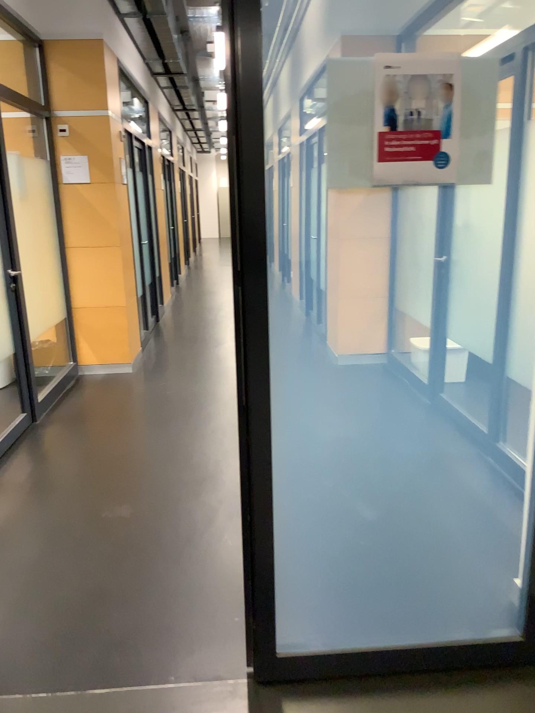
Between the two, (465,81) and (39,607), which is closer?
(465,81)

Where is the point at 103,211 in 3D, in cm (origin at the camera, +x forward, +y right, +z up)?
(476, -132, 110)

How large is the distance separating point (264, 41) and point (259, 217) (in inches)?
15.5

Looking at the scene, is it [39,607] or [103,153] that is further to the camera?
[103,153]

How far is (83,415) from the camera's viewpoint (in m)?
4.08

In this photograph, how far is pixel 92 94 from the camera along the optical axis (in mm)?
4609

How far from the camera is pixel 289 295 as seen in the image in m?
1.51

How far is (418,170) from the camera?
1420 millimetres

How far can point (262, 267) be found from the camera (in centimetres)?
149

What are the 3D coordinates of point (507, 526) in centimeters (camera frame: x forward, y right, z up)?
(168, 69, -51)

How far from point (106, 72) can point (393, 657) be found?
14.6ft

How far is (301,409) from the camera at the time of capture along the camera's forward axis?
1.59m

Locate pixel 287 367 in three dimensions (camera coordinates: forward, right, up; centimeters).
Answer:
(156, 5, -5)

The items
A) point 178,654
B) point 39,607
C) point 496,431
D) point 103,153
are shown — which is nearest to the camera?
point 496,431

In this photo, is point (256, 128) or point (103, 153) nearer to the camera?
point (256, 128)

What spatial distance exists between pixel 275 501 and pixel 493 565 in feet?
2.23

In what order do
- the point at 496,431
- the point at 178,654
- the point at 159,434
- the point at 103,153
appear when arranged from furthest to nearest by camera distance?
the point at 103,153 → the point at 159,434 → the point at 178,654 → the point at 496,431

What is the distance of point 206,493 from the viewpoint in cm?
296

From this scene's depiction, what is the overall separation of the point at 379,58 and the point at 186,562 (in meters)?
1.94

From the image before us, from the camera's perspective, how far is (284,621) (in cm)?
173

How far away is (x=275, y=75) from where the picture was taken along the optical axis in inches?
54.2

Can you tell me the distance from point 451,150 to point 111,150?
12.3 feet

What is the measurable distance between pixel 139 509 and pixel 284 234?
182 centimetres
